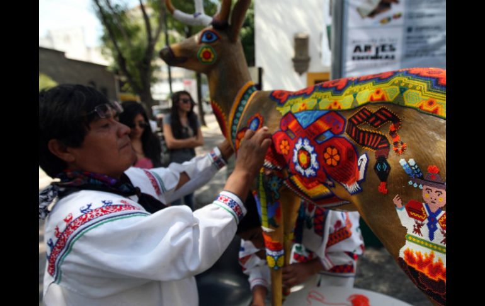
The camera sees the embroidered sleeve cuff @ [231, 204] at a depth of 102 centimetres.
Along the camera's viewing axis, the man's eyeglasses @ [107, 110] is 112 centimetres out.
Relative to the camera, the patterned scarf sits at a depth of 108 centimetres.
